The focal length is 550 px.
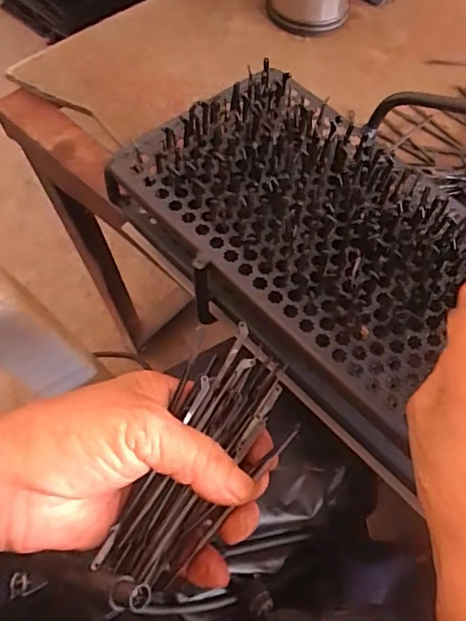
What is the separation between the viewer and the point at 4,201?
3.818 ft

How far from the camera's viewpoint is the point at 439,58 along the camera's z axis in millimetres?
559

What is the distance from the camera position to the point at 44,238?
3.797 ft

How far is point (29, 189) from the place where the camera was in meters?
1.157

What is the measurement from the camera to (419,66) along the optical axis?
0.567m

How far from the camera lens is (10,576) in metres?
0.309

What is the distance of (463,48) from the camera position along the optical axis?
0.541 metres

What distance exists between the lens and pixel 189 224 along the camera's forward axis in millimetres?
324

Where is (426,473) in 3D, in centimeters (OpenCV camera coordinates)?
(7.3, 6.0, 20.0)

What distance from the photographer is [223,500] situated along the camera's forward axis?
25.0 cm

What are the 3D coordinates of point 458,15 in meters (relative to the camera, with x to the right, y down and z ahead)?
(0.236, -0.310, 0.520)
